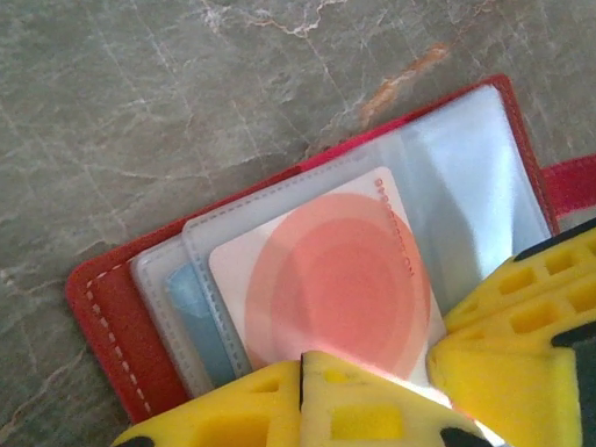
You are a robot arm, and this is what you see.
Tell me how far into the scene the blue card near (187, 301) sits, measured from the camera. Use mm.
90 millimetres.
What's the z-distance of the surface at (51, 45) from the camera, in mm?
86 millimetres.
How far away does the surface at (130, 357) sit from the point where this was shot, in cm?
8.8 centimetres.
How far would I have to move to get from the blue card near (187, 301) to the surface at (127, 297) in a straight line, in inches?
0.5 inches.
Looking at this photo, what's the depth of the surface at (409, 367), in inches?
4.6 inches.
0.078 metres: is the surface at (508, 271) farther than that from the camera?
Yes.
